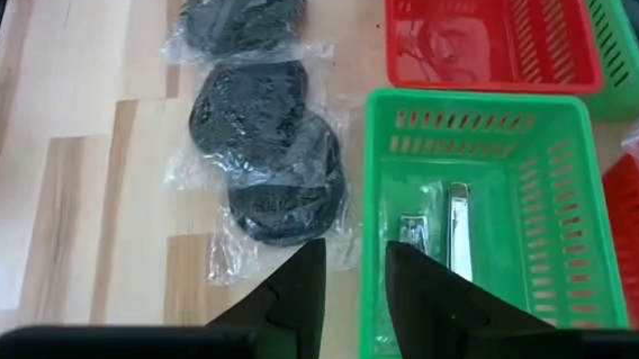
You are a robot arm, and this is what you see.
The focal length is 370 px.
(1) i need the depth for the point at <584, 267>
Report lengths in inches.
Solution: Roughly 6.8 in
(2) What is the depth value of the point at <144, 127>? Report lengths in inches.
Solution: Roughly 10.0 in
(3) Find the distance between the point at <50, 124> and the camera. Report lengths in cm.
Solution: Roughly 25.7 cm
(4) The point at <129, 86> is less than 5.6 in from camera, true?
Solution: No
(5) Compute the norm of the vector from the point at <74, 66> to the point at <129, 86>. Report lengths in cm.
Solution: Roughly 4.8 cm
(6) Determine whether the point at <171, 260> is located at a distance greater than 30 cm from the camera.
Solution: No
